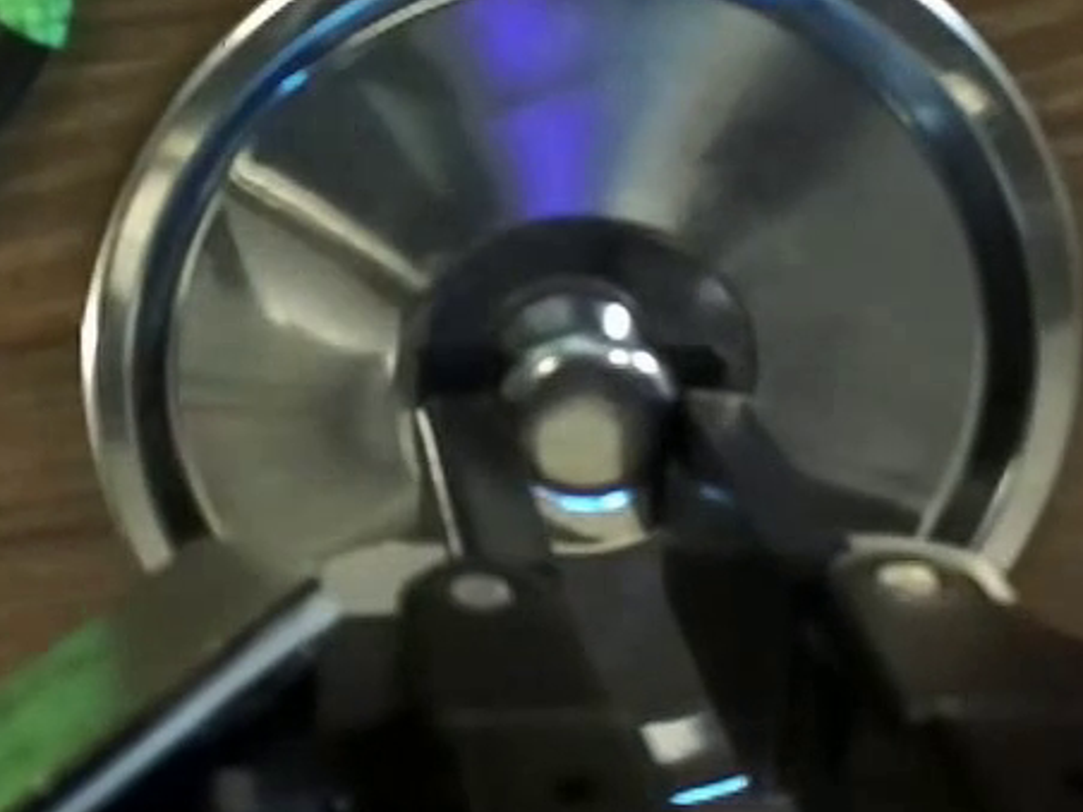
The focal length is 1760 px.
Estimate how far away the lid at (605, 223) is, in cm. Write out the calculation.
Actual size ≈ 9.5 cm
Endpoints: (109, 223), (1072, 223)
Size in pixels = 1072 - 109 = 963 px
Distance = focal length * actual size / size in pixels = 1760 * 9.5 / 963 = 17.4 cm
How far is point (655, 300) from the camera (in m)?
0.175
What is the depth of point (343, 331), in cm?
18.0
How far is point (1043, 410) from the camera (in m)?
0.178
